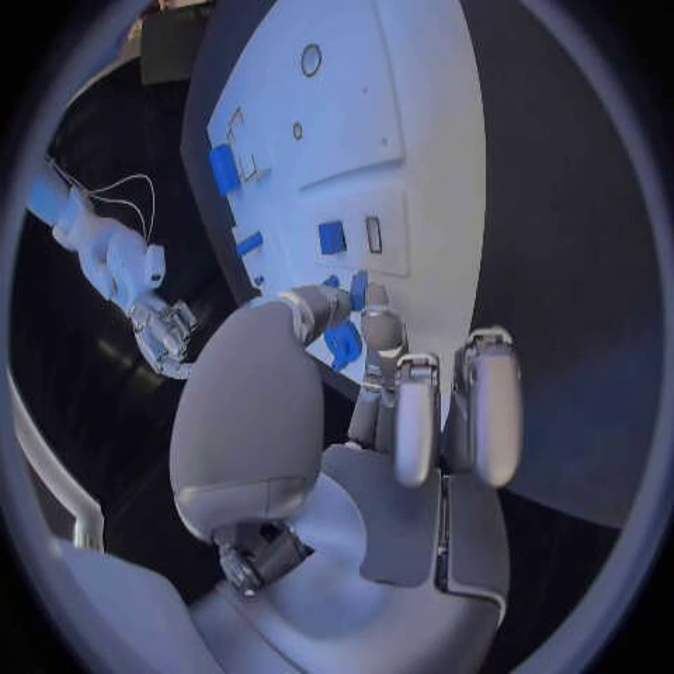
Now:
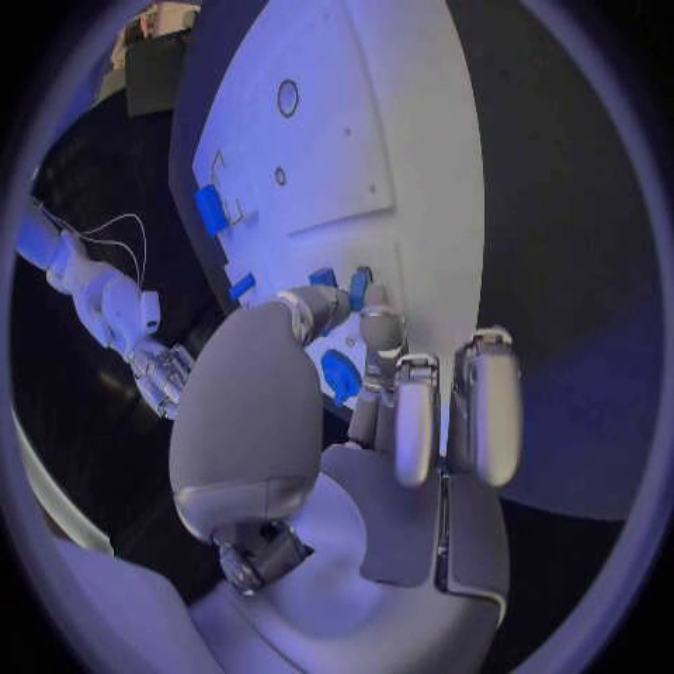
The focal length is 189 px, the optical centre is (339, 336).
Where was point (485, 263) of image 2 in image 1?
[488, 219]
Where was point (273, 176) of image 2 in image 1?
[290, 130]
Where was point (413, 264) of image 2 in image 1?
[420, 217]
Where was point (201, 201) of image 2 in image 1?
[214, 160]
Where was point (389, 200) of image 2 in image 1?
[399, 151]
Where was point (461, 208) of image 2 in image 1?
[466, 165]
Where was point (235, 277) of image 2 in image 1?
[241, 236]
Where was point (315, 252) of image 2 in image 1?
[325, 205]
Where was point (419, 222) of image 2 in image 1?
[426, 176]
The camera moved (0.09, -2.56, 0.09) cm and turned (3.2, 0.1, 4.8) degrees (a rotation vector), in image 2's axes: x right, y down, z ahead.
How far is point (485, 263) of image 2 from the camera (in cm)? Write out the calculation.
In image 1: (488, 219)
Lens distortion: too large to triangulate
Depth by eye ≈ 8.9 cm
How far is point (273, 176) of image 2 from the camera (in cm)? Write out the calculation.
In image 1: (290, 130)
Lens distortion: too large to triangulate
Depth by eye ≈ 13.9 cm
